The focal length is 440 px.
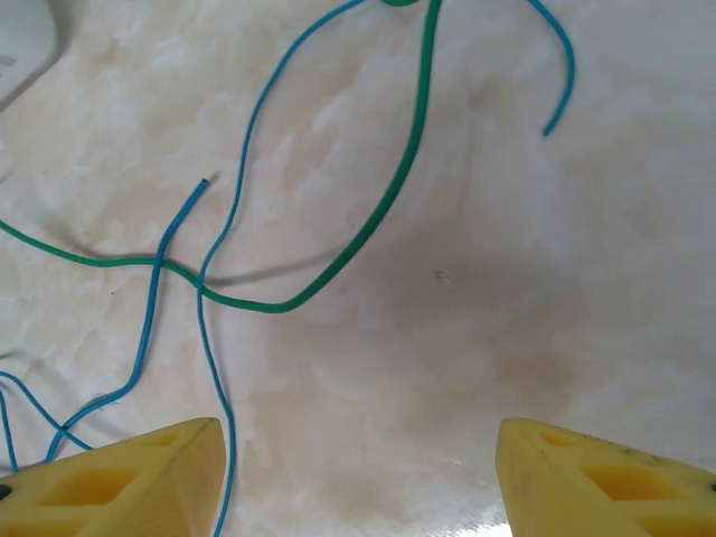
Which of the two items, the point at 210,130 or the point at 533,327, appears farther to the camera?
the point at 210,130

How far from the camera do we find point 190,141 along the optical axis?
176 millimetres

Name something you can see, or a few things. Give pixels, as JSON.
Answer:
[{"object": "blue strand", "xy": [205, 337]}, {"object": "green strand", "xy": [380, 213]}]

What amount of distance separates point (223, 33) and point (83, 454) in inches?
6.32

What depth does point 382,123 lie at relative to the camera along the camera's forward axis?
147 mm

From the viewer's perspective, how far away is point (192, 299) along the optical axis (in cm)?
17.2

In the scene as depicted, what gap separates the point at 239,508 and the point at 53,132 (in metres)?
0.189

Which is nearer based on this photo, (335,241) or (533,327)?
(533,327)

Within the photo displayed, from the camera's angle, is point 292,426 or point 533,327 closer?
point 533,327

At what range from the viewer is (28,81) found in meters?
0.208

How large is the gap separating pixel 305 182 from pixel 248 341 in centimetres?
6.2

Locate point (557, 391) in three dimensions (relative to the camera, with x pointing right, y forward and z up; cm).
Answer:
(5.7, 12.5, -3.4)

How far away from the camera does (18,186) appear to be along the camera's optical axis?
0.701 ft

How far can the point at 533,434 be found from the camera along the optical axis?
0.080 meters

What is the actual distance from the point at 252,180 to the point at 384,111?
0.181 ft

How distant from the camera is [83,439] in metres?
0.190

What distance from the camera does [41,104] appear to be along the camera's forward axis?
210 mm

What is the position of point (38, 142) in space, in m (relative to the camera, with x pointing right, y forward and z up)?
(-0.154, 0.210, 0.063)
